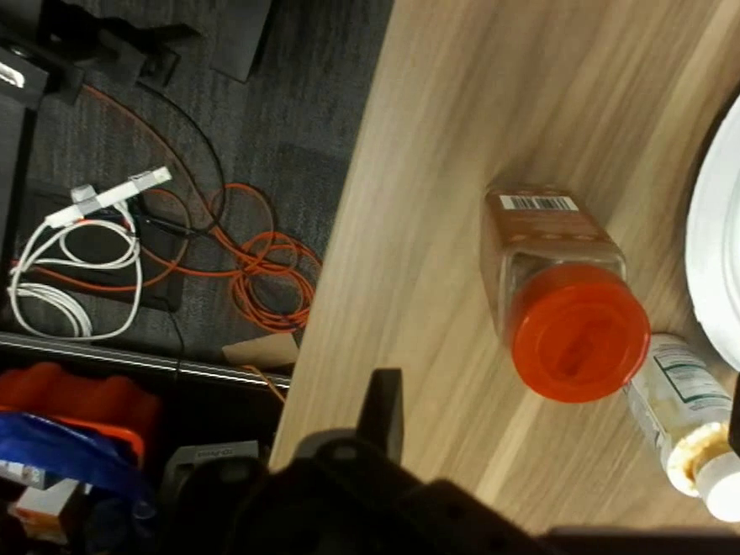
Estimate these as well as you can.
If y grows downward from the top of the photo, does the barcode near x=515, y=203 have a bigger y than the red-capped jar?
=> no
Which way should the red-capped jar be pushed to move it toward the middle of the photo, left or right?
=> left
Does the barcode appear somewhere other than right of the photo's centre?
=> no
